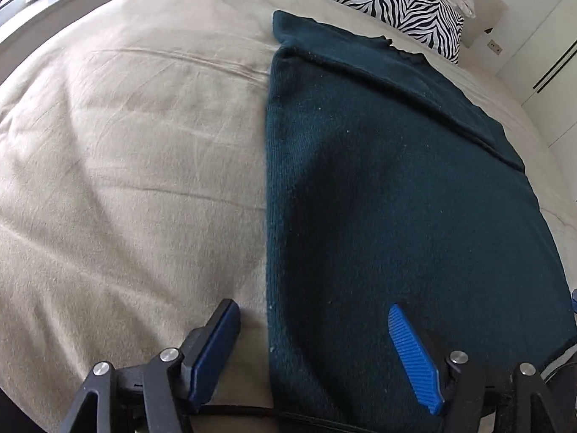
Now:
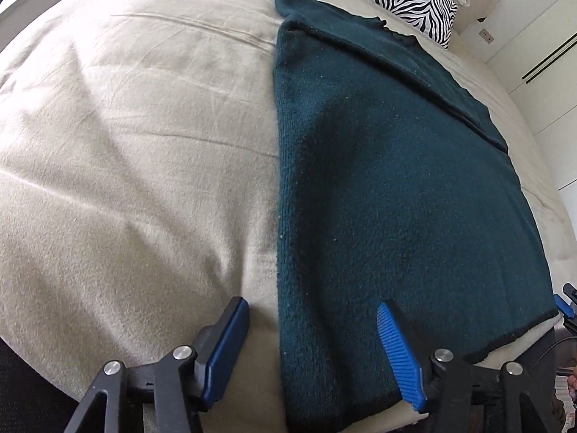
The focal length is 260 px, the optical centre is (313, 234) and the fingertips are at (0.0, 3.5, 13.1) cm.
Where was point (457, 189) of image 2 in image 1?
[470, 225]
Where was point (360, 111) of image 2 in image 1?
[363, 145]
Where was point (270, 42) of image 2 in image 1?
[264, 73]
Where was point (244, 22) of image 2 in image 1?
[236, 51]
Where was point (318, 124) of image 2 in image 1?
[312, 168]
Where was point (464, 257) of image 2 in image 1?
[478, 299]
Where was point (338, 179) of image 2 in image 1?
[335, 231]
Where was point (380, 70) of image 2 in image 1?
[385, 95]
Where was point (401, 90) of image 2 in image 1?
[409, 115]
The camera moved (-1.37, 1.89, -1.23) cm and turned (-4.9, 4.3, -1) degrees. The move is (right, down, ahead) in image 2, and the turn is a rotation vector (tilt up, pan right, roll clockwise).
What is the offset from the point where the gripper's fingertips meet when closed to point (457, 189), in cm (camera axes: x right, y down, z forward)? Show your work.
Match in image 1: (470, 225)
Lens distortion: too large to triangulate
Estimated depth ≈ 21.6 cm
Right of the camera ≈ 13.6 cm
Down from the camera ≈ -4.2 cm
Offset = (right, down, depth) - fingertips = (13.6, -4.2, 21.6) - (0.0, 3.5, 13.1) = (13.6, -7.7, 8.5) cm
Between the fingers? no
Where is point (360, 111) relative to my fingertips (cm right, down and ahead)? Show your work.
Match in image 1: (363, 145)
Lens distortion: too large to triangulate
Estimated depth ≈ 19.0 cm
Right of the camera ≈ 3.8 cm
Down from the camera ≈ -9.9 cm
Offset = (right, down, depth) - fingertips = (3.8, -9.9, 19.0) - (0.0, 3.5, 13.1) = (3.8, -13.4, 5.9) cm
Between the fingers? no
